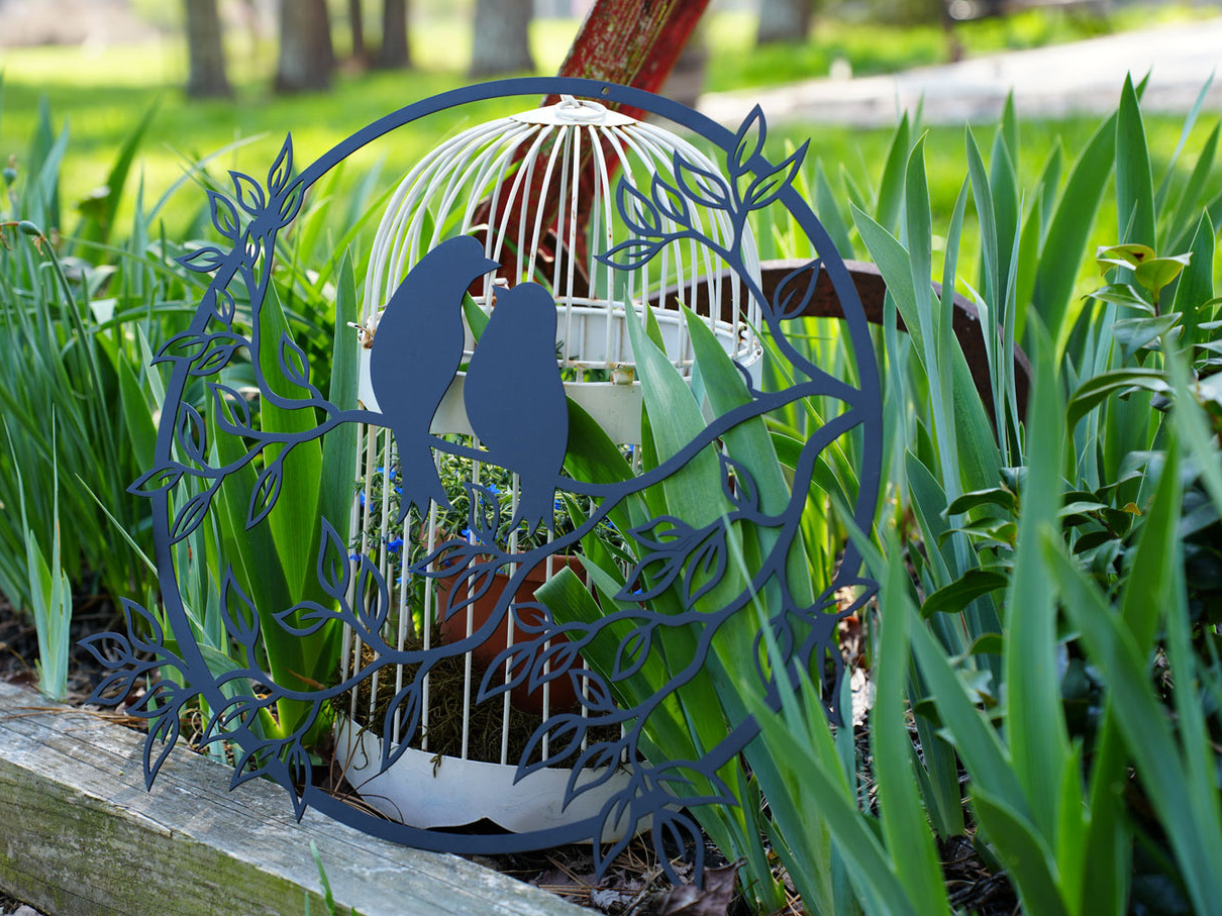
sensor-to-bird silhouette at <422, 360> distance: 1.088 m
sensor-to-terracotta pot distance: 1.225 m
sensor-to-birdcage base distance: 1.158 m
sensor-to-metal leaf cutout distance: 1.087 m
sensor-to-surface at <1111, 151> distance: 1.206 m
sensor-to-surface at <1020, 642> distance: 0.845 m
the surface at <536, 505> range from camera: 1.077 m
